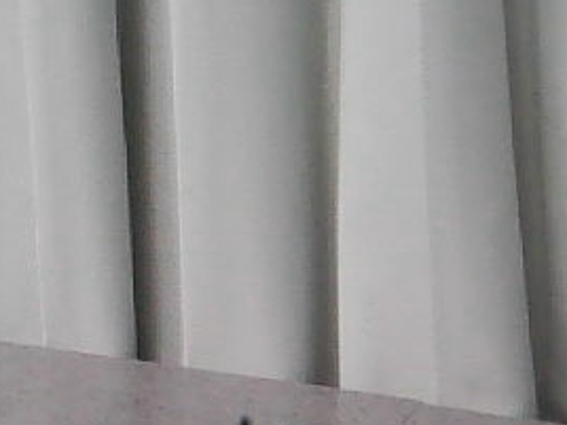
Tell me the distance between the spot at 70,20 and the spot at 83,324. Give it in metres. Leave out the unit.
0.220
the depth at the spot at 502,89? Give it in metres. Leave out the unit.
0.641
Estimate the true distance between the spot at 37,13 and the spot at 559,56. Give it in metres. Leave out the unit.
0.352
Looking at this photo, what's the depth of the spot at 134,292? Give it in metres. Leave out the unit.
0.768
